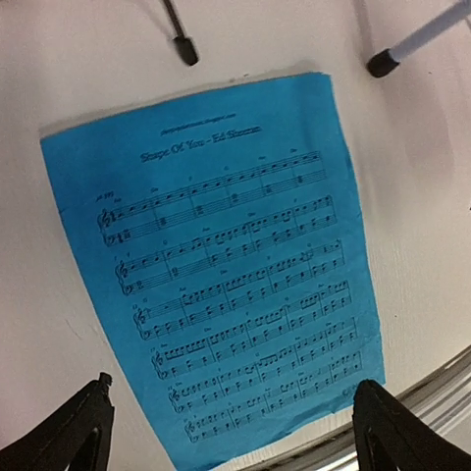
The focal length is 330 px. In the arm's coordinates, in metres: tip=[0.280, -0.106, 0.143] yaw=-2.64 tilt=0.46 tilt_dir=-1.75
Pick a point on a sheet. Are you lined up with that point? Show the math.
Sheet: at (225, 265)
Going straight down, the gripper lands at: (174, 289)
Gap right in the image ≈ 0.037 m
Gap up in the image ≈ 0.015 m
Image right, in the arm's axes = (cos(yaw), sin(yaw)) = (cos(-2.64), sin(-2.64)) = (-0.877, -0.481)
Image up, in the arm's axes = (-sin(yaw), cos(yaw)) = (0.481, -0.877)
Move = gap right * image right + gap up * image up = 0.037 * (-0.877, -0.481) + 0.015 * (0.481, -0.877) = (-0.025, -0.031) m
Goal = tip + move = (0.280, -0.106) + (-0.025, -0.031) = (0.255, -0.137) m
Length of the move = sqrt((-0.025)^2 + (-0.031)^2) = 0.040 m
Lined up (within 0.02 m)? 0.040 >= 0.02, so no
